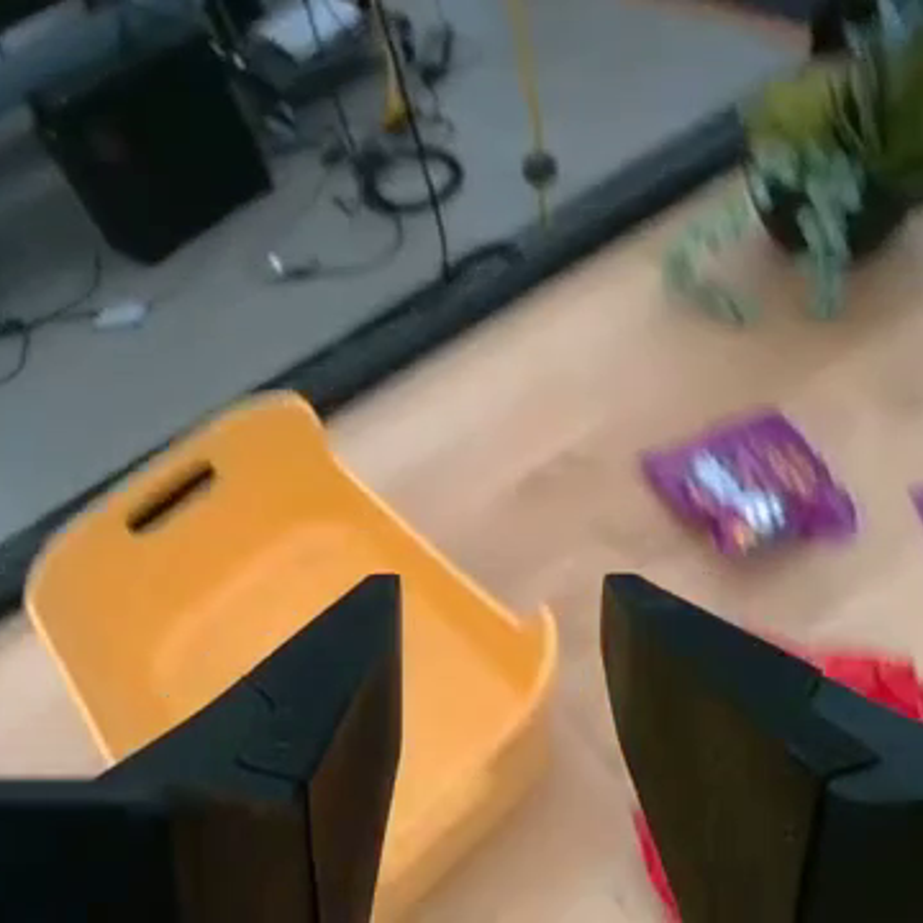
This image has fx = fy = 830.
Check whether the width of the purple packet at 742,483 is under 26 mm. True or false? false
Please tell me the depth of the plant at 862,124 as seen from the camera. 37.6 cm
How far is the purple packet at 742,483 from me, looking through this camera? 34.4 cm
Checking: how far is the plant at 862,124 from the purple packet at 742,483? 18.0 cm
